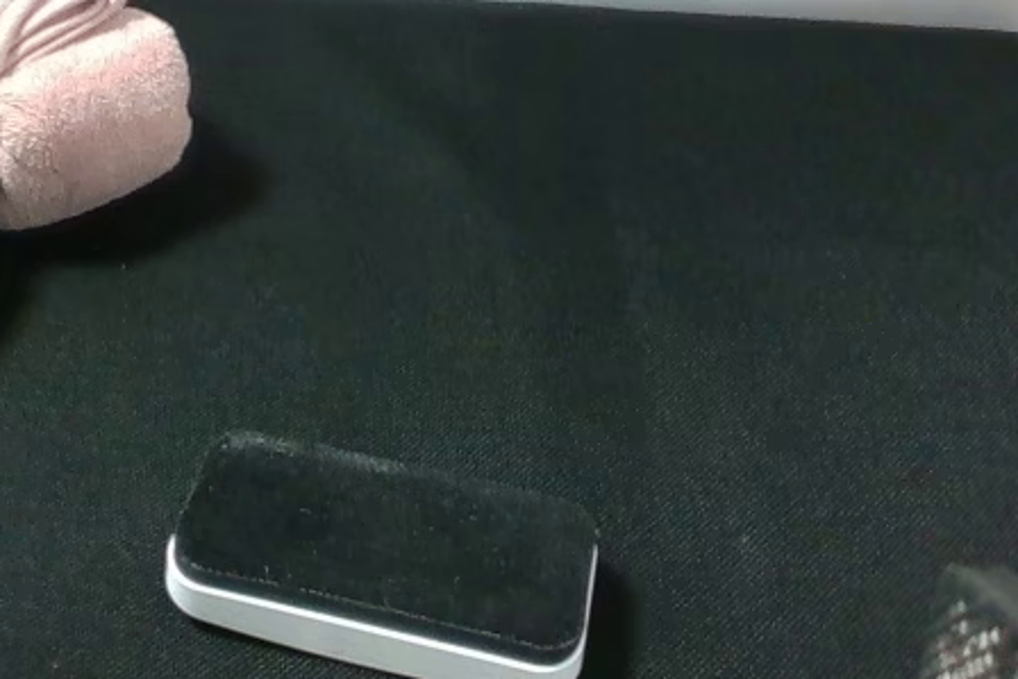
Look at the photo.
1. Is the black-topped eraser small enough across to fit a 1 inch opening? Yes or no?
No.
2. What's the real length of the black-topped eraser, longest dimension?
Somewhere around 4.9 inches.
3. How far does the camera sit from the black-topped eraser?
The depth is 16.2 inches.
